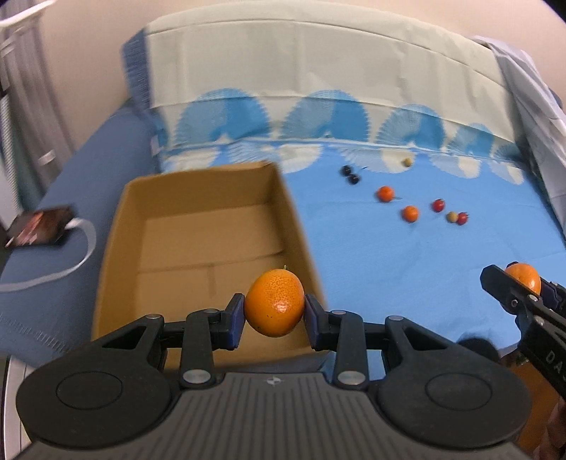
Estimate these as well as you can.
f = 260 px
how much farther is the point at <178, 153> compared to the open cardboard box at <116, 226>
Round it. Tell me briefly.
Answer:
Looks like 0.34 metres.
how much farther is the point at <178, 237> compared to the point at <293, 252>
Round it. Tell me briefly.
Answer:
Looks like 0.07 metres.
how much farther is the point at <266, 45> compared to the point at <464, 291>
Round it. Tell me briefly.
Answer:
Looks like 0.12 metres.
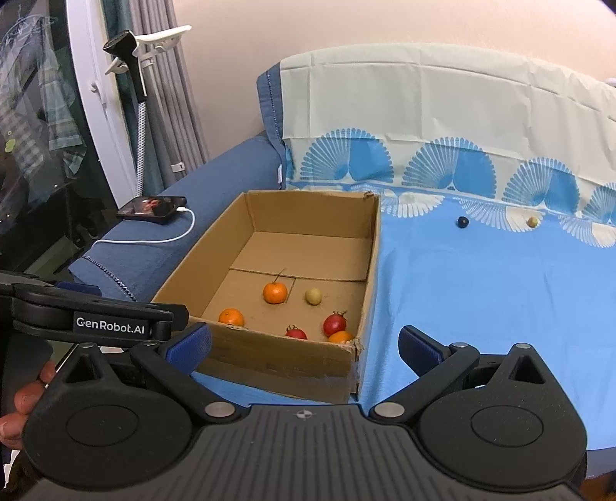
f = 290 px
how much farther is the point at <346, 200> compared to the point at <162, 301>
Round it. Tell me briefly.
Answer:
Looks like 0.17 metres.
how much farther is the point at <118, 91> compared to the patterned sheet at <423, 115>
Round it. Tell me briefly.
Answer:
Looks like 0.12 metres.
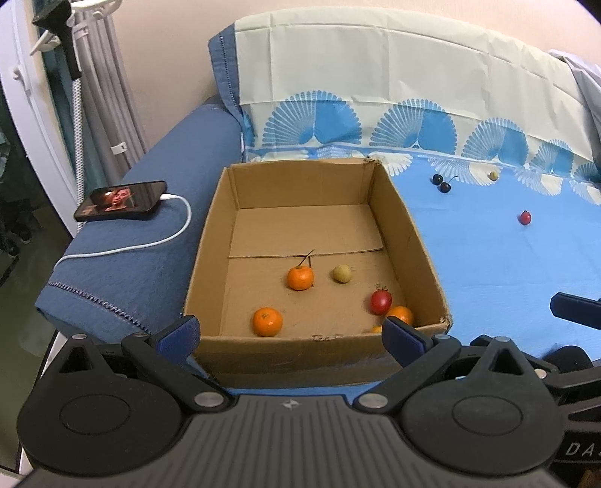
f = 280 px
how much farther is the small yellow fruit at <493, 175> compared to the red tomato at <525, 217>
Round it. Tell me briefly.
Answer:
Looks like 0.13 metres.
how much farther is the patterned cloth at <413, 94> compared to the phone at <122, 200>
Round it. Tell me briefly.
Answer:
Looks like 0.26 metres.
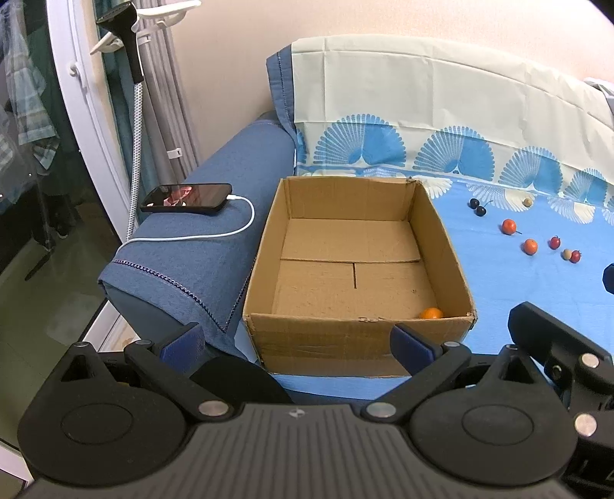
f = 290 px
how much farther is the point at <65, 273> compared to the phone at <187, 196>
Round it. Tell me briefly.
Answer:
Looks like 0.65 metres.
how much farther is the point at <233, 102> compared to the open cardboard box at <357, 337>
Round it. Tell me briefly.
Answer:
Looks like 0.64 metres.
